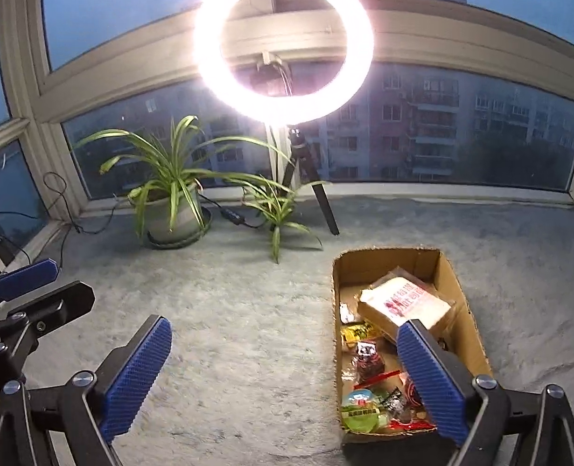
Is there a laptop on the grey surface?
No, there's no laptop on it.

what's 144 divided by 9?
It's 16

Depth to point <290, 376>, please. [centimetres] Digits only.
32.5

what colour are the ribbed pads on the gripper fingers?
Blue

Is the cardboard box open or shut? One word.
Open

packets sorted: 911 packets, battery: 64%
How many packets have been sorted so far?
911 packets

hey which is further back, the yellow packet @ <358, 330> or the cardboard box @ <465, 318>
yellow packet

